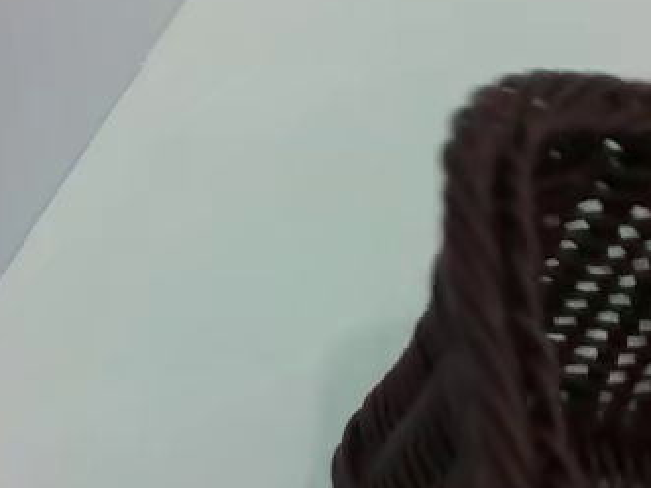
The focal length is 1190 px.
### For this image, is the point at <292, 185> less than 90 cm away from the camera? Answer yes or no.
yes

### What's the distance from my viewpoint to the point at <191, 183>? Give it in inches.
18.6 in

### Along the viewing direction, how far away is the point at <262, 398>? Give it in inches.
16.2 in

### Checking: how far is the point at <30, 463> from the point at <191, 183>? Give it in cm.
12.7 cm

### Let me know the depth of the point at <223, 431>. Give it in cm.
40.6 cm

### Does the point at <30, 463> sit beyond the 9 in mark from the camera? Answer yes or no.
yes

